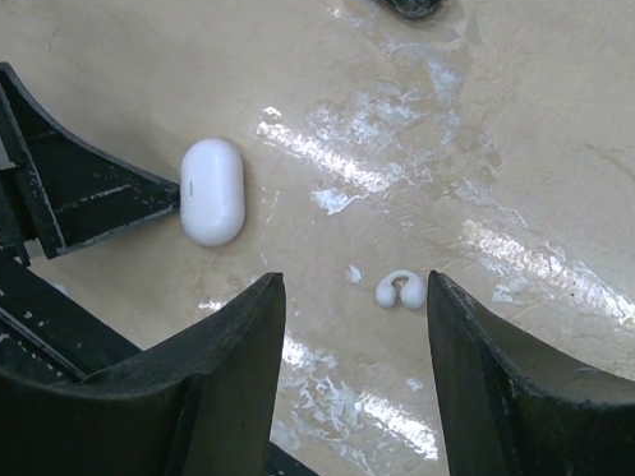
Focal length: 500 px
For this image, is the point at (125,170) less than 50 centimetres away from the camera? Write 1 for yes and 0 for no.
1
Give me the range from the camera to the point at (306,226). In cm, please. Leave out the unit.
31.0
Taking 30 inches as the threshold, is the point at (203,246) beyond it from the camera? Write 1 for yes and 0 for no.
0
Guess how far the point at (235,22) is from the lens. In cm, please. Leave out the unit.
34.9
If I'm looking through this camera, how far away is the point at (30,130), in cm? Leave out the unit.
27.0
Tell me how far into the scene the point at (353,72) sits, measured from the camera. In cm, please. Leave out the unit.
31.8
